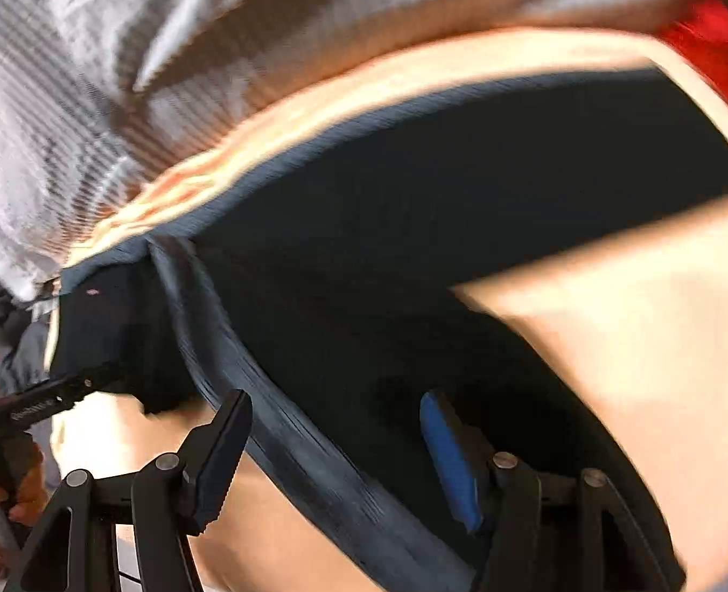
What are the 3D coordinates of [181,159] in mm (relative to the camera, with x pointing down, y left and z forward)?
(-168, 217, 335)

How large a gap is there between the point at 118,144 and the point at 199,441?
393 millimetres

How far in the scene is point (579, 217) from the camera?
145 millimetres

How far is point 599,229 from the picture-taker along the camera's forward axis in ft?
0.467

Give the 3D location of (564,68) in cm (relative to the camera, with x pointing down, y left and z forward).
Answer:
(-17.3, -15.7, 17.4)

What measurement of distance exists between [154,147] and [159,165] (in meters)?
0.026

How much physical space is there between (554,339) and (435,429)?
9.1cm

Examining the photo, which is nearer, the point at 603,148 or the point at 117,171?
the point at 603,148

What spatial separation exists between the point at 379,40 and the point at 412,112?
0.136 m

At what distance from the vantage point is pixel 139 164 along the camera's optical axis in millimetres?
317

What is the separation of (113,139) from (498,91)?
40.1 cm

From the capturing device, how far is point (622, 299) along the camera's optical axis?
0.136m

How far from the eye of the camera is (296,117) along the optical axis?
0.273 m

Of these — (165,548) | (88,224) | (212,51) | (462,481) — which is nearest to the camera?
(165,548)

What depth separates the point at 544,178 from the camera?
0.517 ft

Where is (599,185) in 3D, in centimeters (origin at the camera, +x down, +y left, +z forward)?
(-6.2, -13.3, 14.5)

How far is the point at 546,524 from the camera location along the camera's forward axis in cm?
5.6

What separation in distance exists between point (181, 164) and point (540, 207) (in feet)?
1.251

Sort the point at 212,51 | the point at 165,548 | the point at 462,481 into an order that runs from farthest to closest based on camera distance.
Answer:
the point at 212,51 → the point at 462,481 → the point at 165,548

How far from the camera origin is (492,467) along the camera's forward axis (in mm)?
70

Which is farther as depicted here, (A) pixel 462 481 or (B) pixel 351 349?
(B) pixel 351 349

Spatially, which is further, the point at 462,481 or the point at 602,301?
the point at 602,301

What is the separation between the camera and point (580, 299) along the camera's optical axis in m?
0.145
